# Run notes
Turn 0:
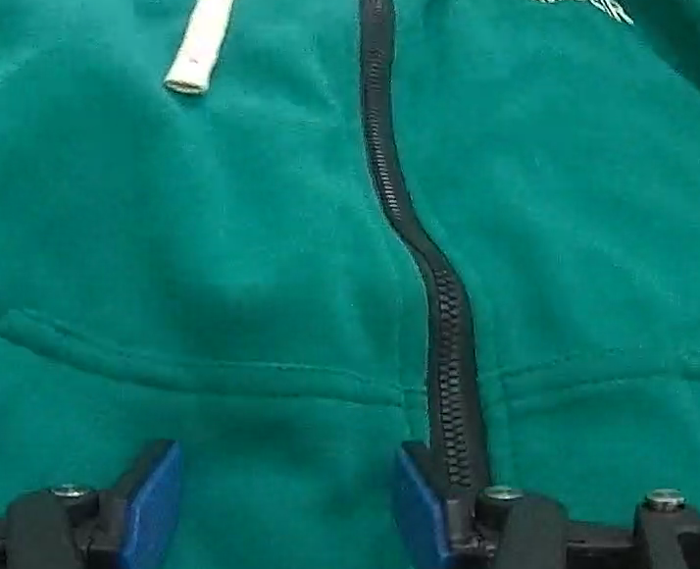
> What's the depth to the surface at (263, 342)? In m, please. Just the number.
0.177
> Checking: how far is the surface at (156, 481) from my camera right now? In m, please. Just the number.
0.122
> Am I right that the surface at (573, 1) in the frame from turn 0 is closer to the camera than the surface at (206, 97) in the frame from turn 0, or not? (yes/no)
No.
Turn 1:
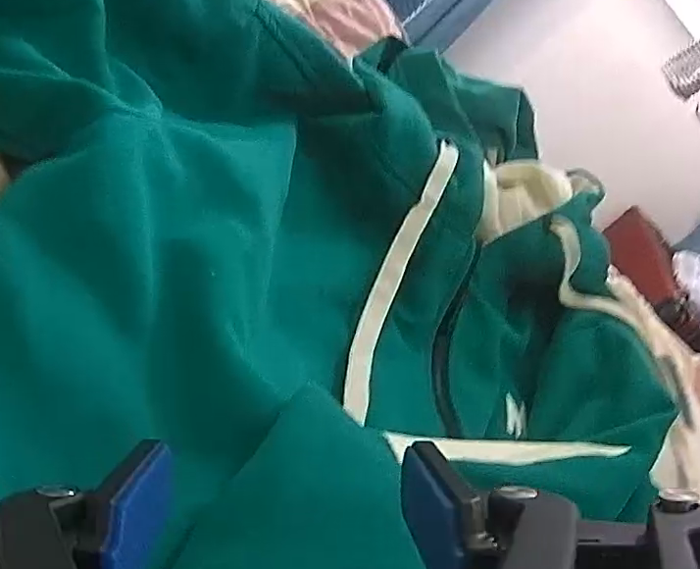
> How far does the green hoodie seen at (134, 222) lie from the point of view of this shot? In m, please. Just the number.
0.289
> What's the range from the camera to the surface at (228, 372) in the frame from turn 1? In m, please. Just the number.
0.291
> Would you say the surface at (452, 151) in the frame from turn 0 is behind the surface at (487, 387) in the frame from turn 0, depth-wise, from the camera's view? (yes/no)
Yes.
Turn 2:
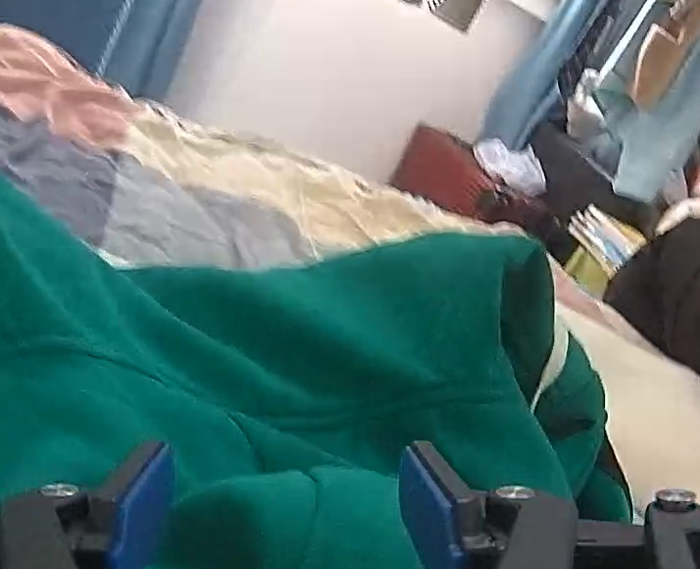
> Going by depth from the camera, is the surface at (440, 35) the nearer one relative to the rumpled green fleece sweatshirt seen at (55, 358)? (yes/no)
No.
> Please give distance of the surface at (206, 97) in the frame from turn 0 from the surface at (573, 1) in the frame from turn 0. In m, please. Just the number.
0.218
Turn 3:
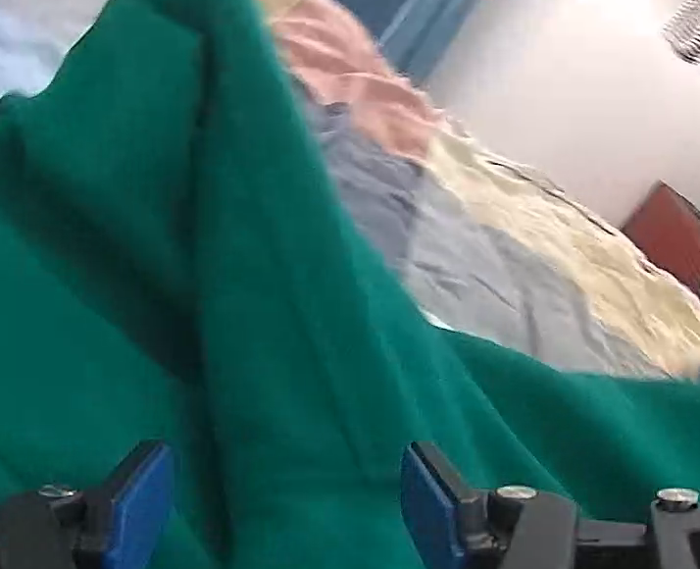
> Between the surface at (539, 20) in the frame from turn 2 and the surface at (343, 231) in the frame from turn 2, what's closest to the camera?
surface at (343, 231) in the frame from turn 2
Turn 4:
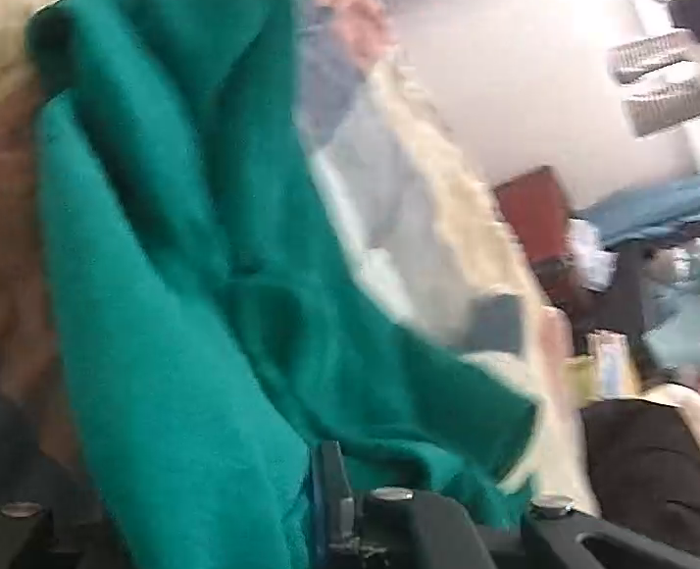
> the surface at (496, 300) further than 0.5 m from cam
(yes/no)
Yes.
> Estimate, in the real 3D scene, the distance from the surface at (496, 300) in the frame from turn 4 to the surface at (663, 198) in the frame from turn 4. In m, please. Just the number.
1.923
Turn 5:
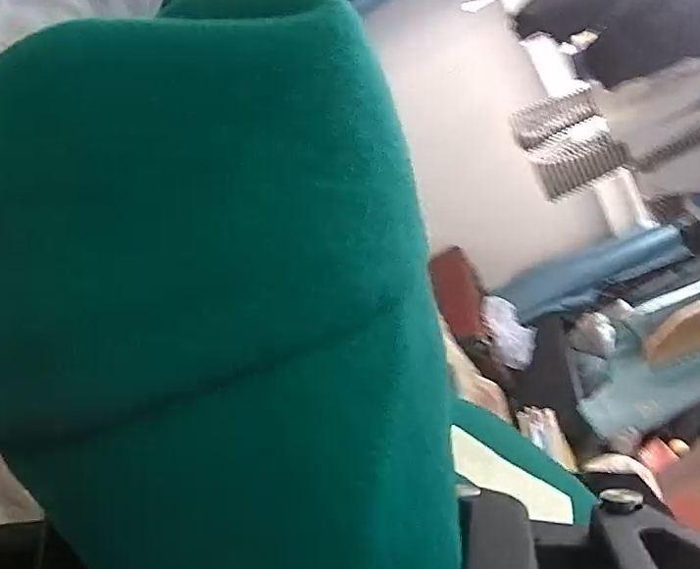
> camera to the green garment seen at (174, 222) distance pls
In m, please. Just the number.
0.066
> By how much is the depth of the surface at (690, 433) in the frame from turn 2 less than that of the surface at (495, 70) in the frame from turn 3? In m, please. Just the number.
1.649
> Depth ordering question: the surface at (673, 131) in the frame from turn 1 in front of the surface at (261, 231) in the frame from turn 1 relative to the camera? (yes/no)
No.
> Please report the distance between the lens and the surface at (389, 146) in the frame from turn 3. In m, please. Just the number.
0.593
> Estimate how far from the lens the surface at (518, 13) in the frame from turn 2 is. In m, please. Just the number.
2.421
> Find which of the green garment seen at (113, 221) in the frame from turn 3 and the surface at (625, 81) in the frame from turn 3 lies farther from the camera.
surface at (625, 81) in the frame from turn 3
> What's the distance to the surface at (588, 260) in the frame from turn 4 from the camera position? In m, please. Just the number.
2.349
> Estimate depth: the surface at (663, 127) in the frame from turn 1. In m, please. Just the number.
2.342
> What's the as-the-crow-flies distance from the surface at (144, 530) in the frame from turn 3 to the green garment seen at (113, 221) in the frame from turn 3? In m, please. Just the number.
0.168
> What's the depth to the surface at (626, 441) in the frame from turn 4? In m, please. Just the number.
1.047
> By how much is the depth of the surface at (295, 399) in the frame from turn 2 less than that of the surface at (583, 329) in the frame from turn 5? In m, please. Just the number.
1.985
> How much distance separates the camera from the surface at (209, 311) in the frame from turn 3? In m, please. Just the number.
0.249
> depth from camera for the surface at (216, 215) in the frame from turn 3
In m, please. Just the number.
0.260
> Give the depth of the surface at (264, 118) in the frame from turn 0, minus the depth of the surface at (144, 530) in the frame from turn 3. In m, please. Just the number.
0.123
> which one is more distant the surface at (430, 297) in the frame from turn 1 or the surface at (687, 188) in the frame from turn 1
surface at (687, 188) in the frame from turn 1
